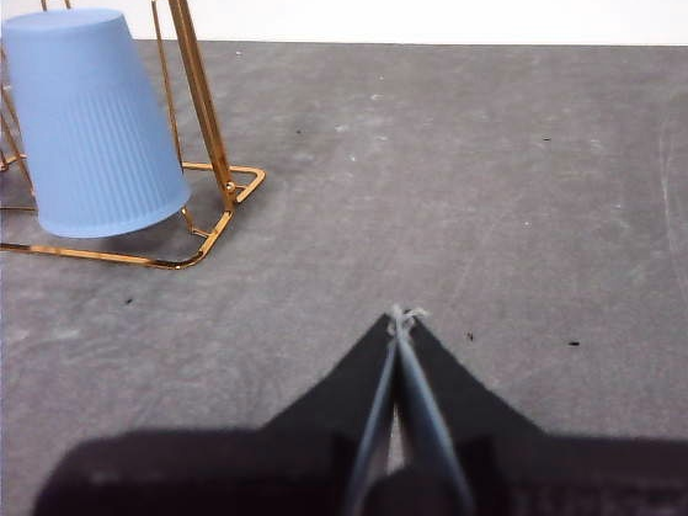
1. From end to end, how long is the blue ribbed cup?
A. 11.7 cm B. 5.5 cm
A. 11.7 cm
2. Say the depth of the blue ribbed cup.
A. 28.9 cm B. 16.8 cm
A. 28.9 cm
